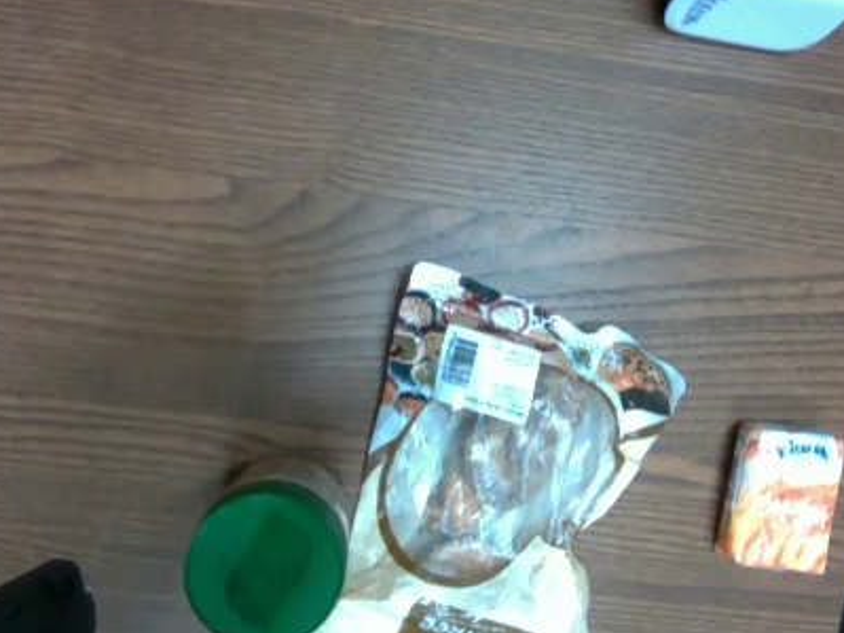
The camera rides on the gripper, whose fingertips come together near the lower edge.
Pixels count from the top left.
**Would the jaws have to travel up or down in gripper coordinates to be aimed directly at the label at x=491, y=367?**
down

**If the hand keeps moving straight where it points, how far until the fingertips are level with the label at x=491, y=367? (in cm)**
23.2

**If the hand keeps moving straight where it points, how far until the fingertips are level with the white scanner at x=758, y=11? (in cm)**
31.6

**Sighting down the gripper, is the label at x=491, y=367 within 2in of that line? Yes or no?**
No

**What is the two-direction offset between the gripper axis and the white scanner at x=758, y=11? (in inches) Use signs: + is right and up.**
(6.5, 3.1)

